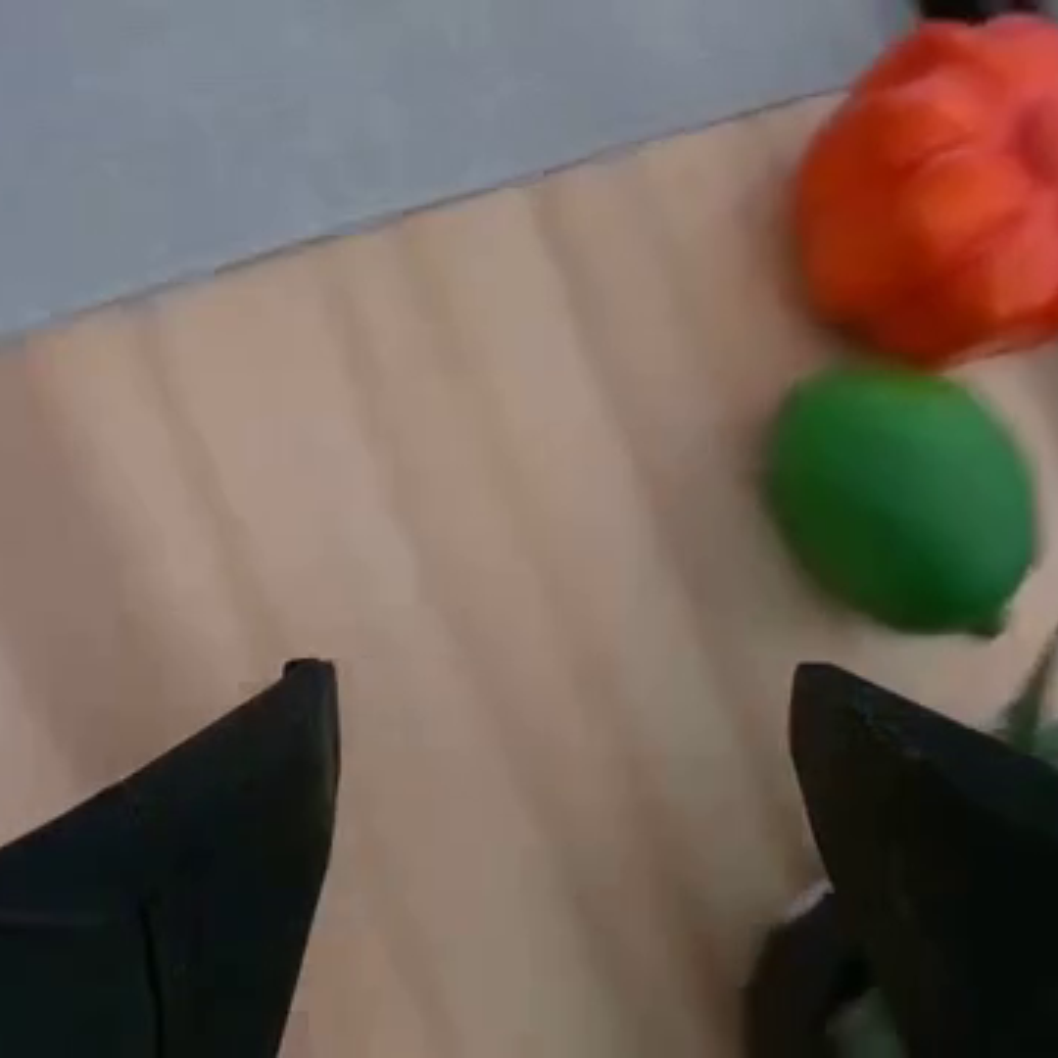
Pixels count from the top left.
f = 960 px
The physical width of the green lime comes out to 54 millimetres.
